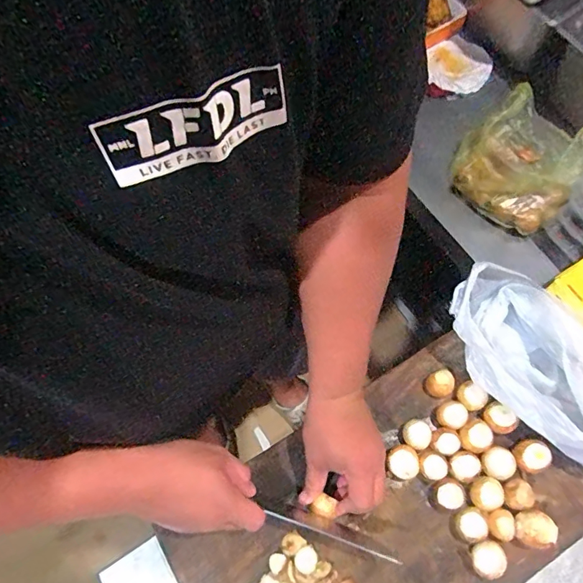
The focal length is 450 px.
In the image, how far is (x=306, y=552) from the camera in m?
0.524

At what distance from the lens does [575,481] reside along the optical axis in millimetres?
537

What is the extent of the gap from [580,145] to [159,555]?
83.7 centimetres

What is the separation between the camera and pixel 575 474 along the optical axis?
0.541m

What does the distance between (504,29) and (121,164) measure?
93.9cm

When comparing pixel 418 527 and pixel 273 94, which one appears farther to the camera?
pixel 418 527

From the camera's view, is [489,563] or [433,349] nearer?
[489,563]

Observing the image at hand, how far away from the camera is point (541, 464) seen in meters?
0.523

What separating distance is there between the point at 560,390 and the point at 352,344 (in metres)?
0.363

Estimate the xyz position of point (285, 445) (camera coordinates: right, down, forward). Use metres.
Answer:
(-0.006, 0.207, 0.590)

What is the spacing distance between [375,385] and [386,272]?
229 millimetres

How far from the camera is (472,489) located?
20.80 inches

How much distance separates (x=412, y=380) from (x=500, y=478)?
0.168 m

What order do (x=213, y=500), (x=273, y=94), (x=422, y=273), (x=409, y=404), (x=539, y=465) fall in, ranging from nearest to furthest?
(x=273, y=94) → (x=213, y=500) → (x=539, y=465) → (x=409, y=404) → (x=422, y=273)

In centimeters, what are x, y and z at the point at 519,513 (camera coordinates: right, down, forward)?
(27.6, 26.8, 50.4)

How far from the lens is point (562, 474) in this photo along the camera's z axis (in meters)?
0.541

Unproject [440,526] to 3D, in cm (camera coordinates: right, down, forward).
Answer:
(18.7, 29.6, 53.0)

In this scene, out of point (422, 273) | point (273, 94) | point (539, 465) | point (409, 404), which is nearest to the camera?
point (273, 94)

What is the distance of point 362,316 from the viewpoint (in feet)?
1.589

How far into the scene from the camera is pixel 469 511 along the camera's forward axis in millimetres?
515

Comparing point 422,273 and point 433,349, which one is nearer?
point 433,349

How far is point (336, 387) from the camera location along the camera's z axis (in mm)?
498

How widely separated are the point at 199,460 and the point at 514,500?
0.382 meters
